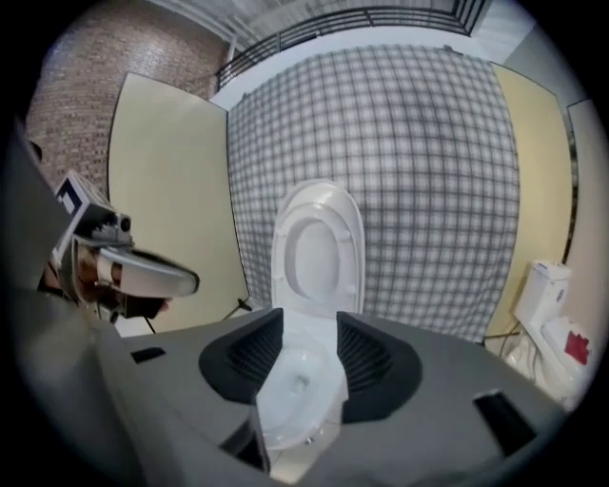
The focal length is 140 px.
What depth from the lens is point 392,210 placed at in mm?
591

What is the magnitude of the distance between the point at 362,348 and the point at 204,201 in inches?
48.64

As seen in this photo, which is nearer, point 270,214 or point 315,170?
point 315,170

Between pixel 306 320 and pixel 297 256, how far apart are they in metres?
0.270

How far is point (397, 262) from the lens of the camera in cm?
63.4

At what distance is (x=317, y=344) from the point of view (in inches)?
18.92

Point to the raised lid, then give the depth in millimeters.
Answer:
[319,247], 569 millimeters

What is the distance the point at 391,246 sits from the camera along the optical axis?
0.631 meters

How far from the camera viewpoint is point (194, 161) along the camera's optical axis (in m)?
0.810

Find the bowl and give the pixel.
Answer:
[289, 380]

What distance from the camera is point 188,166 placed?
2.569ft

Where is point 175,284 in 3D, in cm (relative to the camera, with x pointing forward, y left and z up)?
(10.2, 11.9, -4.0)

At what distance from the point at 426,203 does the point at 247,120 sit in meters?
1.252

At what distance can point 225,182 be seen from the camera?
109.5 cm

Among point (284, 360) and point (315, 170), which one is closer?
point (284, 360)

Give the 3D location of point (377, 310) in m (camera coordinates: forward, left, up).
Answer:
(0.738, -0.420, -0.407)

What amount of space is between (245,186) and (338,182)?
70.8 centimetres

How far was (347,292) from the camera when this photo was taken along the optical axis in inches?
18.75

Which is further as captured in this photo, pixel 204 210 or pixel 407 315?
pixel 204 210
